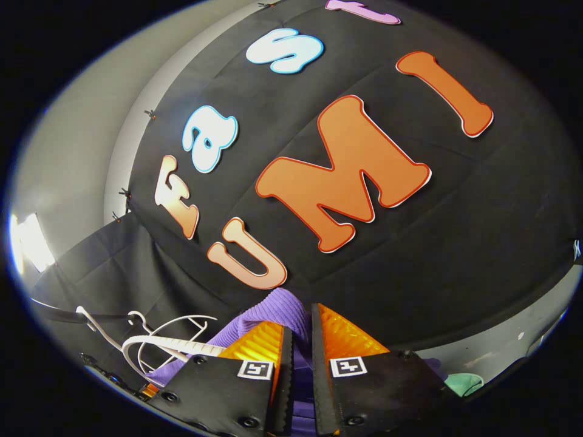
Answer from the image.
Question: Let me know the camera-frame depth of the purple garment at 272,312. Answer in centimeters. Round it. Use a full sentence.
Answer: The camera sees the purple garment at 272,312 at a depth of 11 centimeters.

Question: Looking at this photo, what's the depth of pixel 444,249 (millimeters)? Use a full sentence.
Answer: From the viewpoint of this photo, pixel 444,249 is 417 millimeters away.

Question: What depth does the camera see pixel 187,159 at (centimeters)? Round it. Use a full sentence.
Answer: From the lens, pixel 187,159 is about 63 centimeters away.

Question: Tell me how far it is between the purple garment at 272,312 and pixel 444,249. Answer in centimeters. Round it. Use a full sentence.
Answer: The direct distance between the purple garment at 272,312 and pixel 444,249 works out to 54 centimeters.

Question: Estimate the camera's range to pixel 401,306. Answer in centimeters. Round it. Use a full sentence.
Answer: From the lens, pixel 401,306 is about 55 centimeters away.

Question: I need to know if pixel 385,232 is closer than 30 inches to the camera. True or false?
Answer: True

